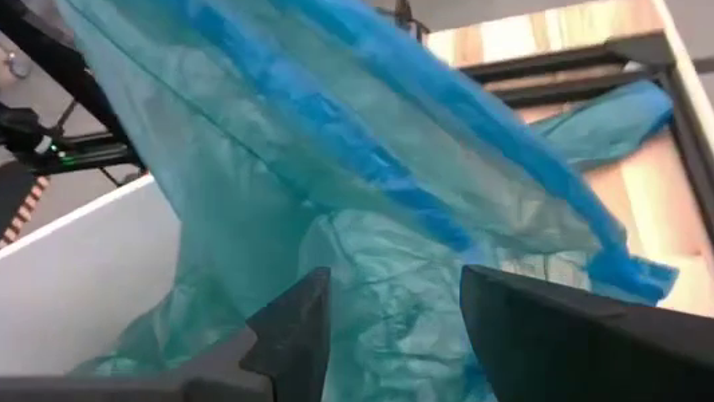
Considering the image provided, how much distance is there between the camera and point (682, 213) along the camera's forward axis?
407 millimetres

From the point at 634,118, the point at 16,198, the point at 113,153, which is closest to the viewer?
the point at 634,118

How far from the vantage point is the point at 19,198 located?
2210mm

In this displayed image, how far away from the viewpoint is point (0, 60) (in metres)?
3.18

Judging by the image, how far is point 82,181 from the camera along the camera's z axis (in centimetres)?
219.1

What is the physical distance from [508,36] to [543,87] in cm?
13.5

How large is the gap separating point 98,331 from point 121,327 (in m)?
0.01

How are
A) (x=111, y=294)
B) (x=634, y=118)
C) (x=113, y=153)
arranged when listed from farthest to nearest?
(x=113, y=153)
(x=634, y=118)
(x=111, y=294)

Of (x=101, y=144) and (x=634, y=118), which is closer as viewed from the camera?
(x=634, y=118)

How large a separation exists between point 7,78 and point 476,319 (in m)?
4.20

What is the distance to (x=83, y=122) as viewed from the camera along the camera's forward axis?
2537 mm

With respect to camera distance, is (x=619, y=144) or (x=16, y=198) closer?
(x=619, y=144)

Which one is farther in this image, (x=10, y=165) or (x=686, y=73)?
(x=10, y=165)

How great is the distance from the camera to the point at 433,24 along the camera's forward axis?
2.00m

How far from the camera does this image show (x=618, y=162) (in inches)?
17.97

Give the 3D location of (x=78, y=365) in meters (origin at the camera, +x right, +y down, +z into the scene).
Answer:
(-0.181, 0.107, 0.275)

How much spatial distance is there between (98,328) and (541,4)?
6.775 feet

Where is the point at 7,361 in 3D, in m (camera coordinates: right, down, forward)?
(-0.198, 0.091, 0.239)

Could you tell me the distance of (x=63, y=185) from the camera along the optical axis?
2.22 metres

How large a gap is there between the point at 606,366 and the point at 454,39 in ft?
2.19

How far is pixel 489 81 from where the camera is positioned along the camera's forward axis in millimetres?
572

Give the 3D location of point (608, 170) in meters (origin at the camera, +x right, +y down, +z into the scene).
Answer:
(0.264, -0.032, 0.455)

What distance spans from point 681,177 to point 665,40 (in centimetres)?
18.5
